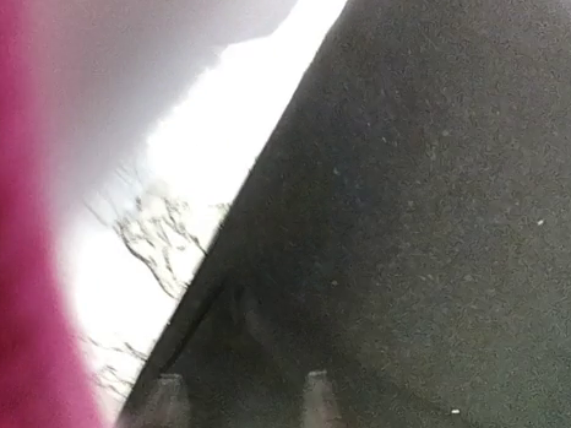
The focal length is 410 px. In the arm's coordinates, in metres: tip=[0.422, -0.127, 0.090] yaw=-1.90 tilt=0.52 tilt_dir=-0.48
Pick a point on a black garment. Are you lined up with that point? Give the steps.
Black garment: pixel (420, 245)
Spot straight below the gripper: (230, 320)
Error right in the image ≈ 0.091 m
Error up in the image ≈ 0.029 m
Image right, in the arm's axes = (cos(yaw), sin(yaw)) = (cos(-1.90), sin(-1.90)) = (-0.323, -0.946)
Image up, in the arm's axes = (-sin(yaw), cos(yaw)) = (0.946, -0.323)
Move = error right × image right + error up × image up = 0.091 × (-0.323, -0.946) + 0.029 × (0.946, -0.323) = (-0.002, -0.095) m
Goal = tip + move = (0.422, -0.127) + (-0.002, -0.095) = (0.420, -0.222) m
Distance to move = √((-0.002)² + (-0.095)²) = 0.095 m
Lined up (within 0.02 m)? 0.095 ≥ 0.02, so no
